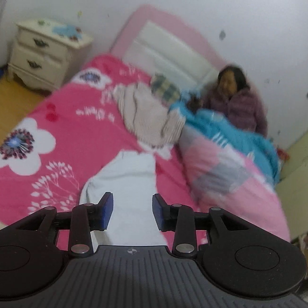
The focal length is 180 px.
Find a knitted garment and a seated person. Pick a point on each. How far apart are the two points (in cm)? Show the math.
Knitted garment: at (149, 118), depth ≈ 85.0 cm
Seated person: at (241, 104), depth ≈ 98.6 cm
Difference in the image plane ≈ 65.4 cm
Depth difference = 98.6 − 85.0 = 13.6 cm
Distance = √(difference in the image plane² + depth difference²) = √(65.4² + 13.6²) = 66.8 cm
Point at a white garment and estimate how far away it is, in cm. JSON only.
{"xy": [130, 175], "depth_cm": 59.5}
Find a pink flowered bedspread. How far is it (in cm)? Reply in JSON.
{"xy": [66, 132], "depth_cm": 58.5}
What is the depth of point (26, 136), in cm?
48.5
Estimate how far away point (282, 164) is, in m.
1.561
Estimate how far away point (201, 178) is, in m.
0.712
